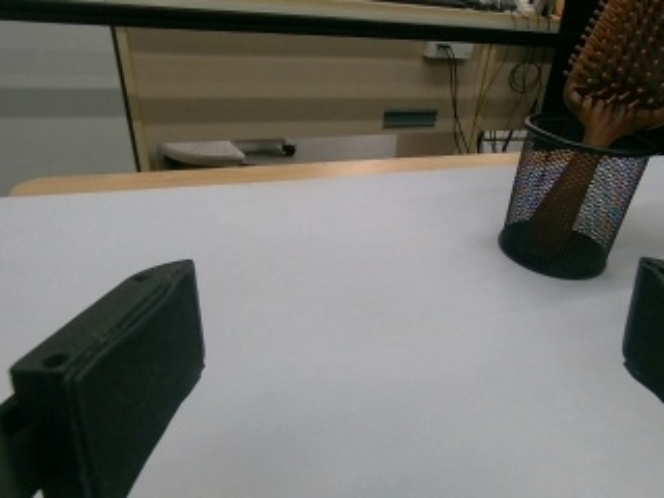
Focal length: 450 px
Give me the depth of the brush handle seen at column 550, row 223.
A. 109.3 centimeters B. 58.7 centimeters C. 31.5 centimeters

C.

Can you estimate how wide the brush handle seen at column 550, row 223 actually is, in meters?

0.023 meters

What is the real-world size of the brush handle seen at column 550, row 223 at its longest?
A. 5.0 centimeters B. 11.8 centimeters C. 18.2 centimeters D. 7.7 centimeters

D.

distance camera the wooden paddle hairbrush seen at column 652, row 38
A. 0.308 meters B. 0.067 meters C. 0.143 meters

A.

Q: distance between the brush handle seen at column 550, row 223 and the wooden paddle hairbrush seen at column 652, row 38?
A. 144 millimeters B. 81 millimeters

A.

